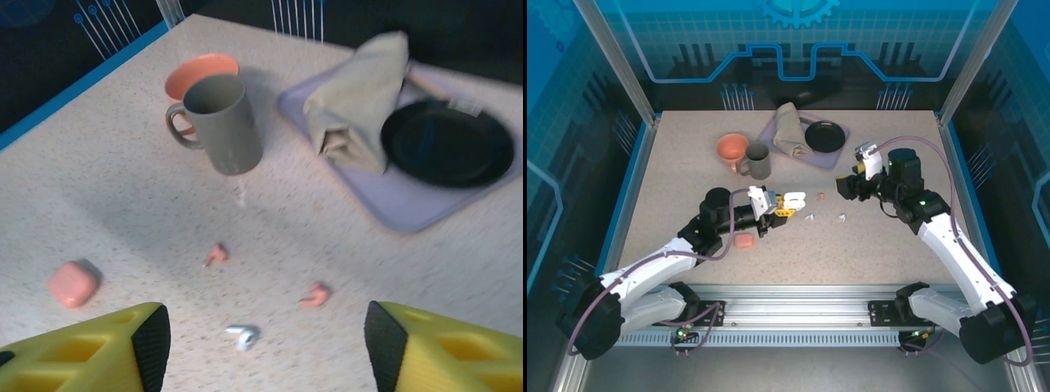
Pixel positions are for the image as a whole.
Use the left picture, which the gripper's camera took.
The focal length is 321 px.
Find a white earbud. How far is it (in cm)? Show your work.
Pixel: (243, 335)
Edge pixels: (243, 325), (243, 350)
Size in pixels = 350 - 325 = 25 px
Actual size ≈ 2.4 cm
Distance = focal length · actual size / size in pixels = 321 · 2.4 / 25 = 30.8 cm
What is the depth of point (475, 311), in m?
0.30
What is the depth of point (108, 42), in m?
0.74
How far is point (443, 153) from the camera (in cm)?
39.1
